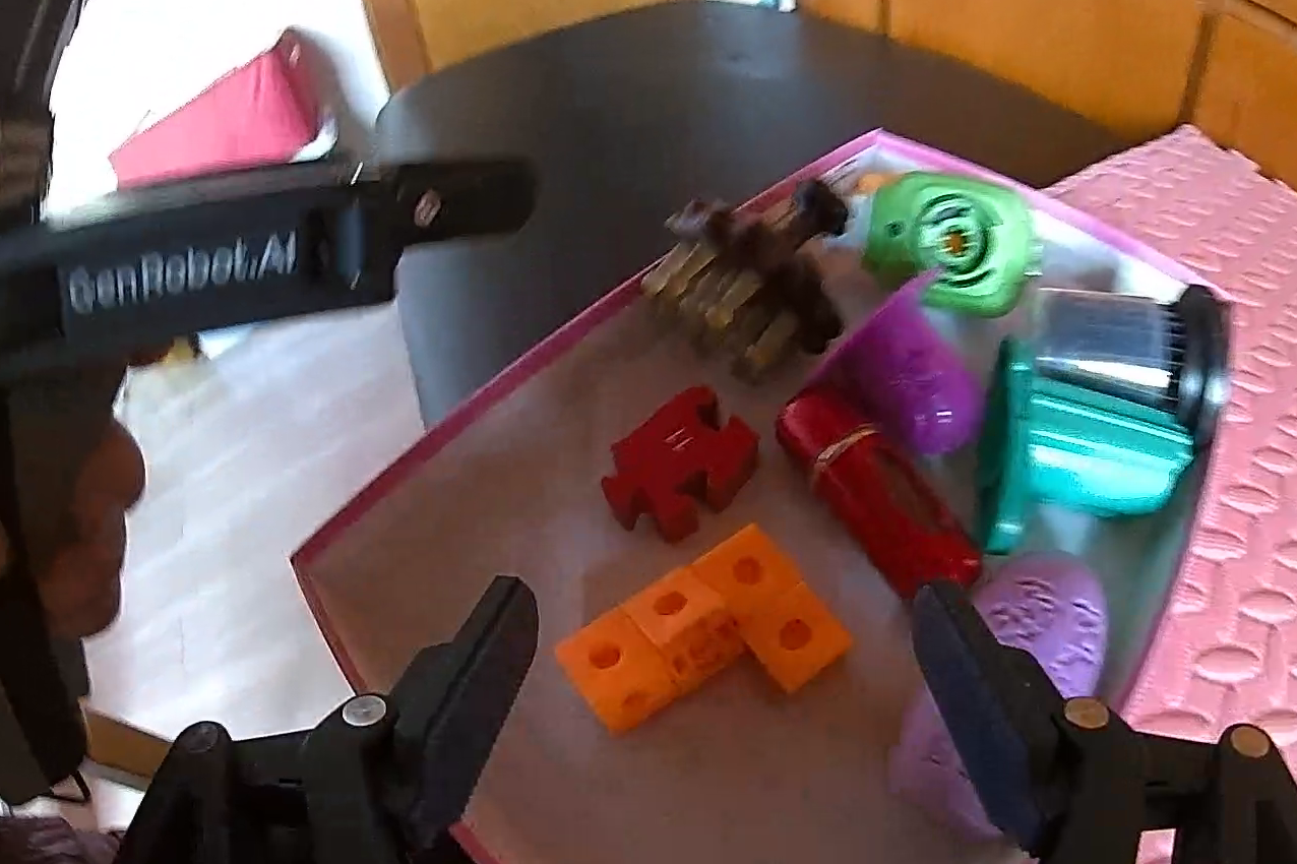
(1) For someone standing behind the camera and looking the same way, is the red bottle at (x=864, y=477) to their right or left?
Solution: right
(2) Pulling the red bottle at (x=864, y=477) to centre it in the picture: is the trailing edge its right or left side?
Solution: right
